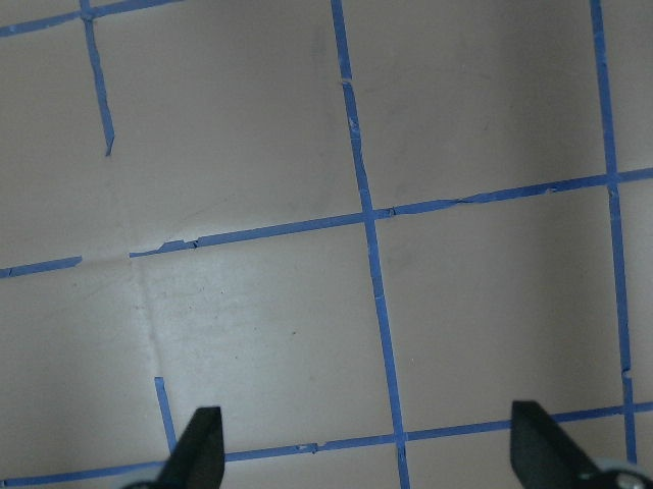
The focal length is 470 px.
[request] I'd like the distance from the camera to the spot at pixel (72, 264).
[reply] 49.8 centimetres
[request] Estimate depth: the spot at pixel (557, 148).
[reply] 45.7 centimetres
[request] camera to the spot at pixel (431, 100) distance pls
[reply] 45.7 centimetres
